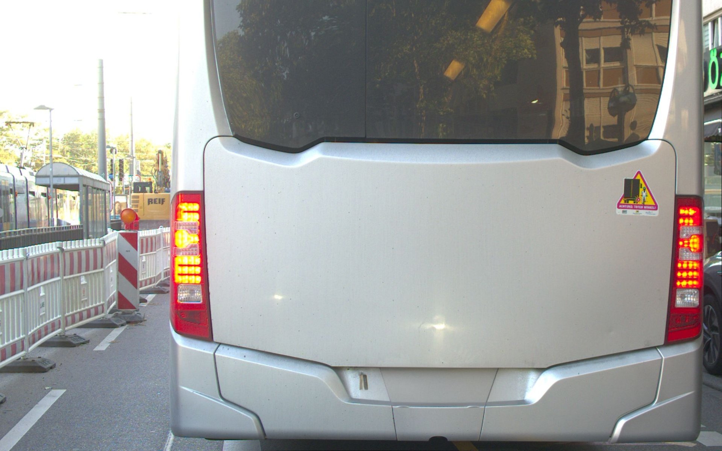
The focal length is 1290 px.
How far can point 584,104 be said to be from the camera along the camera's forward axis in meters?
5.85

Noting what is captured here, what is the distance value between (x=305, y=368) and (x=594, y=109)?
1755 millimetres

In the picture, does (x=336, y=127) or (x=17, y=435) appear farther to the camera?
(x=17, y=435)

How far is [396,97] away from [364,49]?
0.27 meters

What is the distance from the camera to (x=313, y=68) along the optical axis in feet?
19.0

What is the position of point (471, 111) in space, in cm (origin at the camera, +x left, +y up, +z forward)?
(-51, 50, 587)

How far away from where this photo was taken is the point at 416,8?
5825 mm

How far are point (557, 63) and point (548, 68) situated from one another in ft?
0.15

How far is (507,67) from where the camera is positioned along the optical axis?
5.86m

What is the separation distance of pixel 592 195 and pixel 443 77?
2.80 ft

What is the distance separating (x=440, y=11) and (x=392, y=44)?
0.87ft

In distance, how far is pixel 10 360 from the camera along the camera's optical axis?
35.5 ft

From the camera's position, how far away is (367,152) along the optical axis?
234 inches

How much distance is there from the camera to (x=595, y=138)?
5834 mm

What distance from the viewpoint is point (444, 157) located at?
5.86m

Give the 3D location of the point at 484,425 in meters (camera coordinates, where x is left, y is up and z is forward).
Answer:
(-0.57, -0.92, 5.82)

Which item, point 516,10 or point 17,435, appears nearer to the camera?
point 516,10

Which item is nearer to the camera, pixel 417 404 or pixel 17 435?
pixel 417 404

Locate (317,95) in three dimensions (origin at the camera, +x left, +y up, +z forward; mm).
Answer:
(183, 565, 5826)

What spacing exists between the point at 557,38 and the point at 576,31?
94 mm

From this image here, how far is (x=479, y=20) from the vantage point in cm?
583
